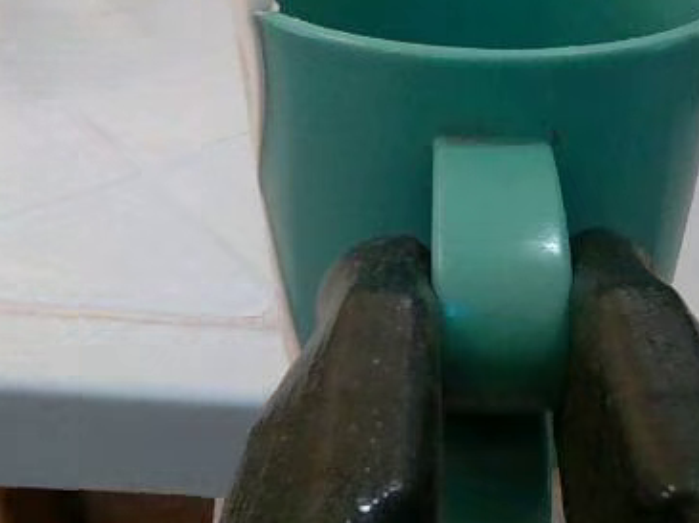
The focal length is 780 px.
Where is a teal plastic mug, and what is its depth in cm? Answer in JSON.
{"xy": [481, 90], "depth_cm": 9.1}
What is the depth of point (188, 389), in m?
0.222
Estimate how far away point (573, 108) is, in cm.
9.4
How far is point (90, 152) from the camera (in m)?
0.340
